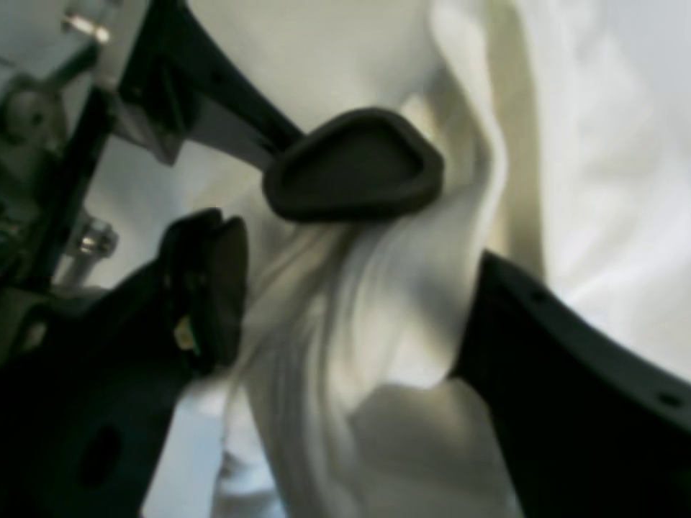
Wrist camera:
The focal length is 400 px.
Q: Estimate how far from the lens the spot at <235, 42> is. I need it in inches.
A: About 8.8 inches
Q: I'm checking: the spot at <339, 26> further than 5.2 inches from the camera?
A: Yes
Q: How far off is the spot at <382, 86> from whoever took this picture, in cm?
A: About 20.2 centimetres
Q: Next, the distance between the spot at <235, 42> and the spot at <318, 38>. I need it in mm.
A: About 51 millimetres
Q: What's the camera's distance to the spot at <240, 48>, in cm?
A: About 22.4 centimetres
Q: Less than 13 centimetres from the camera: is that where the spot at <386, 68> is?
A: No
